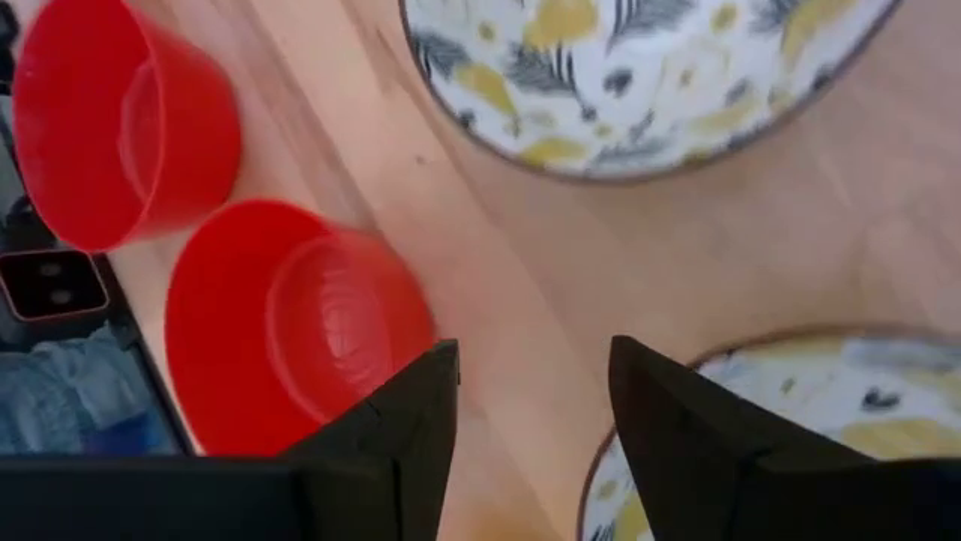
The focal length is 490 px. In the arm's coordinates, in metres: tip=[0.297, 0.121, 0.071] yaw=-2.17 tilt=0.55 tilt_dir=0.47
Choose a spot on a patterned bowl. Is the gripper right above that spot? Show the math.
Patterned bowl: at (608, 89)
Where the gripper would land: (610, 307)
Offset right in the image: about 0.001 m
Offset up in the image: about 0.072 m
Image right, in the arm's axes = (cos(yaw), sin(yaw)) = (cos(-2.17), sin(-2.17)) = (-0.564, -0.826)
Image up, in the arm's axes = (-sin(yaw), cos(yaw)) = (0.826, -0.564)
Move = offset right * image right + offset up * image up = 0.001 * (-0.564, -0.826) + 0.072 * (0.826, -0.564) = (0.059, -0.041) m
New position = tip + move = (0.297, 0.121) + (0.059, -0.041) = (0.356, 0.080) m
Distance to move = sqrt(0.059^2 + (-0.041)^2) = 0.072 m
Lined up (within 0.02 m)? 0.072 >= 0.02, so no
